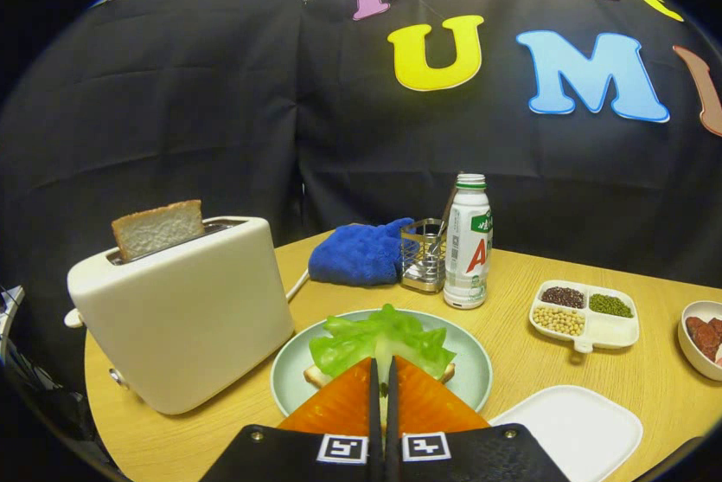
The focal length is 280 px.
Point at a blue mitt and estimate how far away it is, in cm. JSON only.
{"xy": [361, 253], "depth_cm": 46.7}
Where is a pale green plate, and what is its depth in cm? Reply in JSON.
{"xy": [473, 358], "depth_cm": 25.7}
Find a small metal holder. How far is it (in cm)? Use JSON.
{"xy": [423, 254], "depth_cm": 43.8}
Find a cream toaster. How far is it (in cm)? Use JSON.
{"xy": [188, 315], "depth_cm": 18.6}
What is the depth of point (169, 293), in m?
0.170
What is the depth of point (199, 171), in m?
0.743
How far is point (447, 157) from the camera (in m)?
0.696
